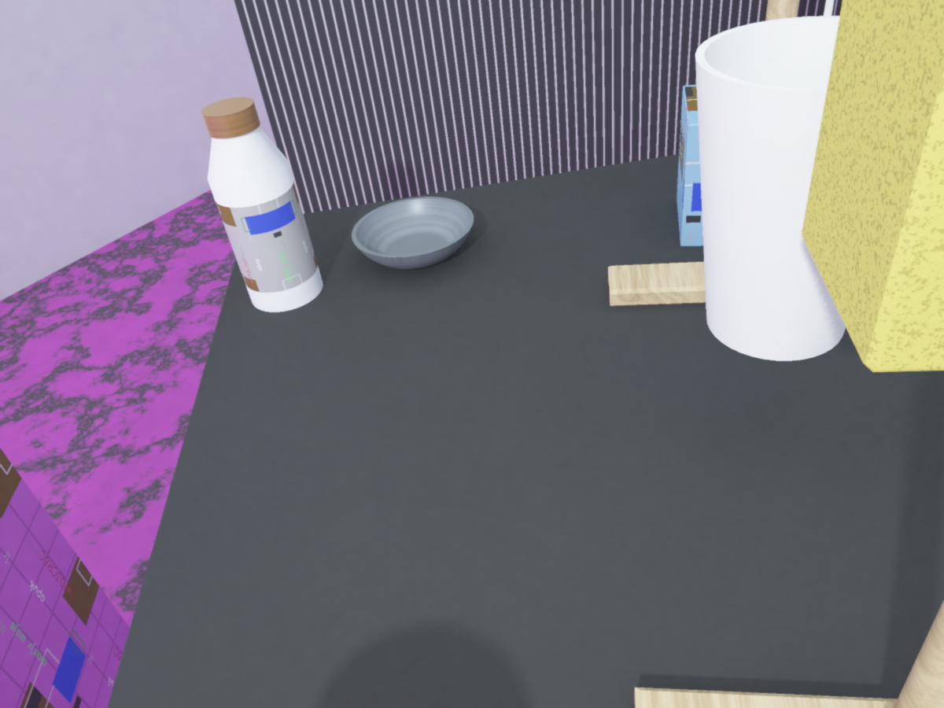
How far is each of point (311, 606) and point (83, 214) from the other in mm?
2553

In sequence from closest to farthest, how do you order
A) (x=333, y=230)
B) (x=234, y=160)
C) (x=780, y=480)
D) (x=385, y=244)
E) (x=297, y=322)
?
(x=780, y=480) < (x=234, y=160) < (x=297, y=322) < (x=385, y=244) < (x=333, y=230)

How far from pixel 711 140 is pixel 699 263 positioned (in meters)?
0.190

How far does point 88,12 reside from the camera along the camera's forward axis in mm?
2300

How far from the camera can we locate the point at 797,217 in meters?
0.257

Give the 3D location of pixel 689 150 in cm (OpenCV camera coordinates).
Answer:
(13.0, -12.2, 44.4)

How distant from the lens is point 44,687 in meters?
0.724

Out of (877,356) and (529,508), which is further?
(529,508)

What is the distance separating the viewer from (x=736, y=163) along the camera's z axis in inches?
10.12

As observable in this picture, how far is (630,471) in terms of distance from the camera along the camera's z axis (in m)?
0.340

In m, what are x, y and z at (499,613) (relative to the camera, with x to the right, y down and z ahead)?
(0.011, 0.102, 0.290)

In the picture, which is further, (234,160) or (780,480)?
(234,160)

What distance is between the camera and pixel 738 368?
1.267ft

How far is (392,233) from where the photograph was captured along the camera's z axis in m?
0.533

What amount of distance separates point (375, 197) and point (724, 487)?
63.2cm

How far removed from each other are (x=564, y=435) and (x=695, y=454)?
0.203 ft

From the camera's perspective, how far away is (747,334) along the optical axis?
302mm
